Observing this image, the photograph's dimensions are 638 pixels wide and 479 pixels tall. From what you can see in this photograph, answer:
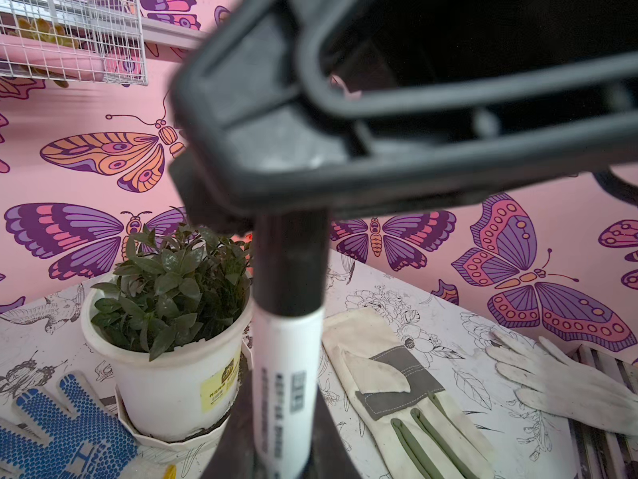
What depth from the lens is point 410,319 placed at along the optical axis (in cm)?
52.4

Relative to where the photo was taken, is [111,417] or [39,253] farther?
[39,253]

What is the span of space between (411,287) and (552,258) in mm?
229

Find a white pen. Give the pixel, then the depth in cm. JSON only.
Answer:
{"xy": [284, 373], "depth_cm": 4.9}

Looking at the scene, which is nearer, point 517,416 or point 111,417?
point 111,417

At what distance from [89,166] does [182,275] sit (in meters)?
0.37

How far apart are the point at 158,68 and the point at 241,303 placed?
45.8 cm

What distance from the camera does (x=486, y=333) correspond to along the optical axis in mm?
527

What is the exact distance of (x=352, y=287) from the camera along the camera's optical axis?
0.57 metres

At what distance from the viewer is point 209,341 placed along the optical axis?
0.715 feet

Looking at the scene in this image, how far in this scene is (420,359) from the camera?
0.45 meters

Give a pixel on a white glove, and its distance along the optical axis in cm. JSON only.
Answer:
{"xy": [574, 386], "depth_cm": 45.9}

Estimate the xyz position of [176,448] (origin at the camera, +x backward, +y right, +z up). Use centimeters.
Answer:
(-25.9, -14.6, -19.9)

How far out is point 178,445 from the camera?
0.841ft

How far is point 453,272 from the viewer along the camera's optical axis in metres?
0.62

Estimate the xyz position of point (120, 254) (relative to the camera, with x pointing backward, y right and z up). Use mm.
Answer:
(-490, -403, -28)

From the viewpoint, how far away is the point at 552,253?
1.731 feet

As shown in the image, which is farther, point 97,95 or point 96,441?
point 97,95

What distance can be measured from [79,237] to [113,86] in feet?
0.83

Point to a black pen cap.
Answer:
(290, 266)
